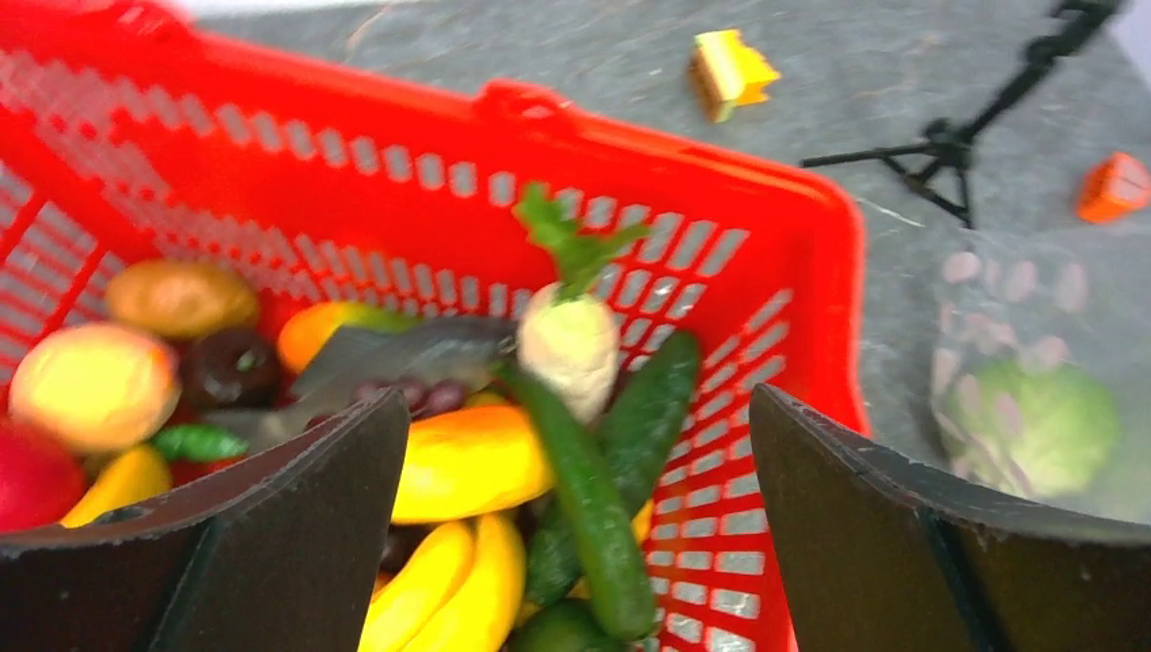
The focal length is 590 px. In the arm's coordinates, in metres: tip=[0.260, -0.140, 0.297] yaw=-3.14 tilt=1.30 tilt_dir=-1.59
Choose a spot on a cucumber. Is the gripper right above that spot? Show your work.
Cucumber: at (589, 501)
Going straight down, the gripper lands at: (548, 499)
Error right in the picture ≈ 0.018 m
Error up in the picture ≈ -0.006 m
Picture right, in the arm's axes = (cos(yaw), sin(yaw)) = (cos(-3.14), sin(-3.14)) = (-1.000, -0.002)
Picture up, in the arm's axes = (-sin(yaw), cos(yaw)) = (0.002, -1.000)
Move = error right × picture right + error up × picture up = 0.018 × (-1.000, -0.002) + (-0.006) × (0.002, -1.000) = (-0.018, 0.006) m
Target = tip + move = (0.260, -0.140) + (-0.018, 0.006) = (0.242, -0.134) m
Distance to move = √((-0.018)² + 0.006²) = 0.019 m
Lined up (within 0.02 m)? 0.019 < 0.02, so yes
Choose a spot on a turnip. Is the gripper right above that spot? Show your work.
Turnip: at (569, 332)
Going straight down, the gripper lands at: (548, 499)
Error right in the picture ≈ 0.007 m
Error up in the picture ≈ 0.076 m
Picture right, in the arm's axes = (cos(yaw), sin(yaw)) = (cos(-3.14), sin(-3.14)) = (-1.000, -0.002)
Picture up, in the arm's axes = (-sin(yaw), cos(yaw)) = (0.002, -1.000)
Move = error right × picture right + error up × picture up = 0.007 × (-1.000, -0.002) + 0.076 × (0.002, -1.000) = (-0.007, -0.076) m
Target = tip + move = (0.260, -0.140) + (-0.007, -0.076) = (0.253, -0.216) m
Distance to move = √((-0.007)² + (-0.076)²) = 0.076 m
Lined up (within 0.02 m)? 0.076 ≥ 0.02, so no
